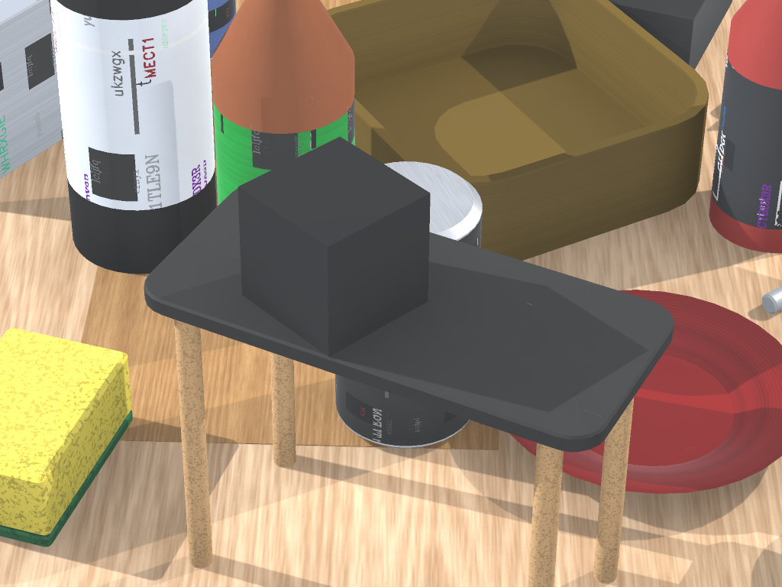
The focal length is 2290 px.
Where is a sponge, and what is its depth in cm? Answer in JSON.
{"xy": [55, 428], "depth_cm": 101.4}
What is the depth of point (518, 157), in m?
1.255
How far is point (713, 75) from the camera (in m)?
1.330
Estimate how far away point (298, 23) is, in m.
1.047
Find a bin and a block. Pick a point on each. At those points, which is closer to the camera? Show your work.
Bin: at (530, 109), depth: about 129.3 cm
Block: at (334, 244), depth: about 85.6 cm
Compare the depths: 85.6 < 129.3
Closer to the camera: block
